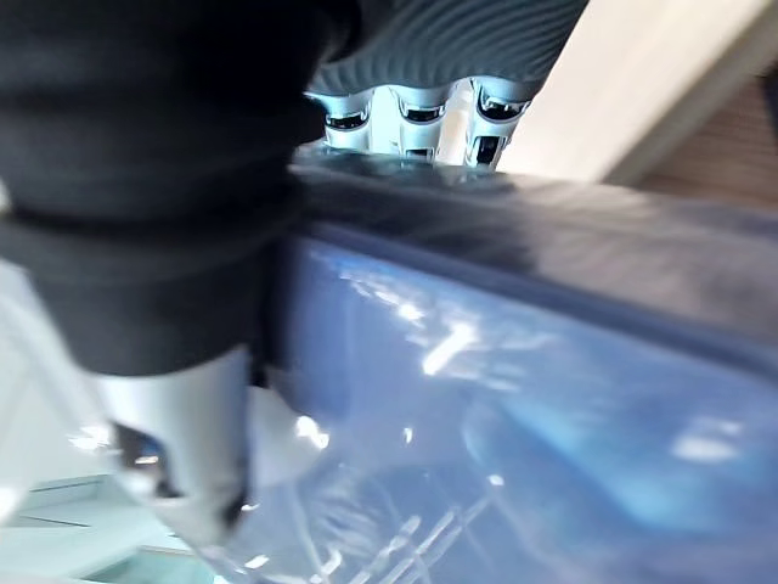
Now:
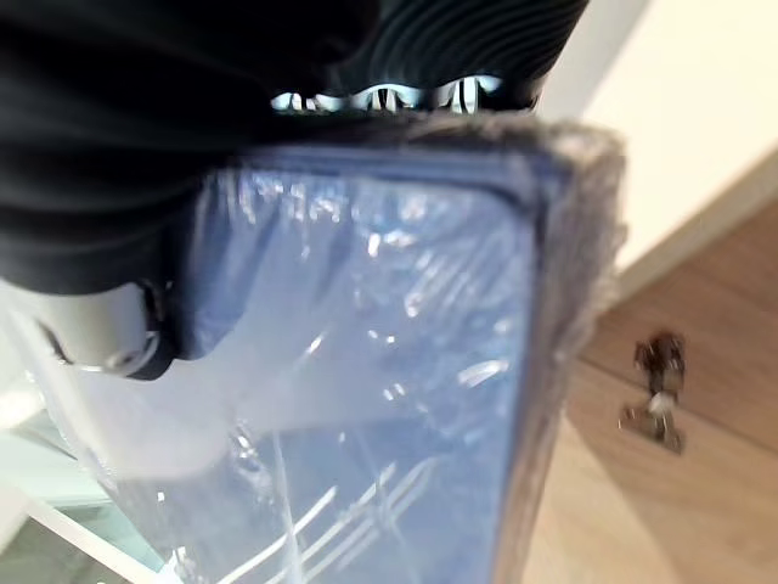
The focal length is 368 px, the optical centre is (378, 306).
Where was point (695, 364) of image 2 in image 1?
hidden
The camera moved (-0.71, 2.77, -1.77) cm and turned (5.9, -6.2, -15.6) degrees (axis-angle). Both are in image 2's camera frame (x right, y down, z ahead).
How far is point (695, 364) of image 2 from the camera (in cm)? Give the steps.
Same point in image 1: hidden, so can't triangulate
Depth by eye ≈ 35.3 cm
